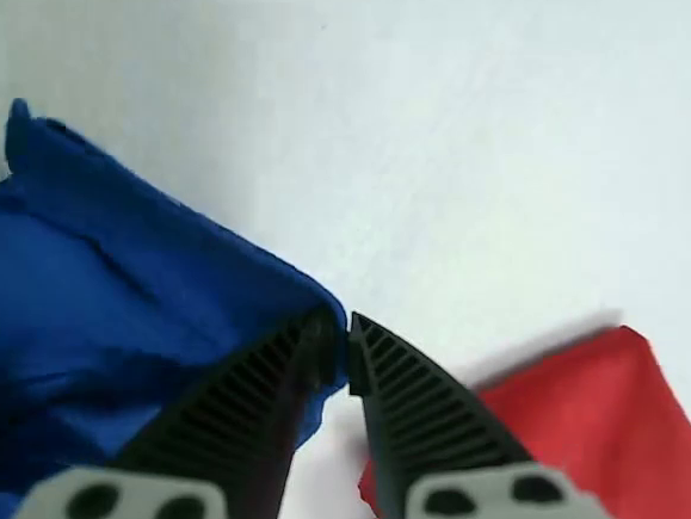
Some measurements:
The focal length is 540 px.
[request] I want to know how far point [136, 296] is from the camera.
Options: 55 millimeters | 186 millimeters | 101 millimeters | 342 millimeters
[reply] 186 millimeters
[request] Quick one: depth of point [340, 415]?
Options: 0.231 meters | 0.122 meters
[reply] 0.231 meters
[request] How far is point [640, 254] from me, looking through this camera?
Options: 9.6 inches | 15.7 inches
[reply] 9.6 inches
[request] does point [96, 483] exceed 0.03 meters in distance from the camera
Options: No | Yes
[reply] Yes
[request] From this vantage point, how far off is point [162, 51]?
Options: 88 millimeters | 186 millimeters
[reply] 186 millimeters
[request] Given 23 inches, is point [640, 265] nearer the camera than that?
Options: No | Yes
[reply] Yes
